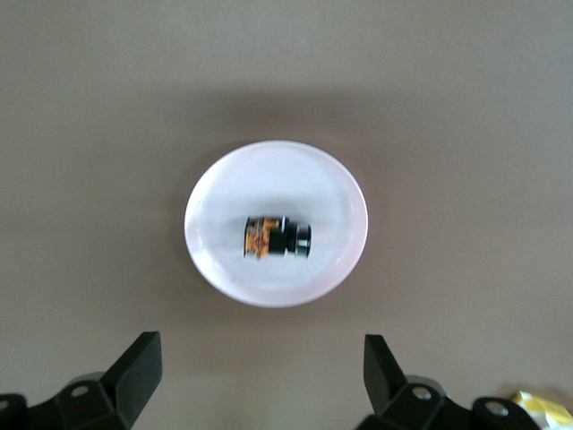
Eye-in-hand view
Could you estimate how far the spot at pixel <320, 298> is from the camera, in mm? 413 mm.
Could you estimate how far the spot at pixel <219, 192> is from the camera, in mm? 345 mm.
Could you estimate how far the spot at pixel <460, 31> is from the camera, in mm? 304 mm.
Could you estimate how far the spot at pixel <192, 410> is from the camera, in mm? 479 mm.
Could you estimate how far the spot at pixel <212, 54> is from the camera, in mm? 299 mm.
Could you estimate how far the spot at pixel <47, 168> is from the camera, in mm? 330 mm.
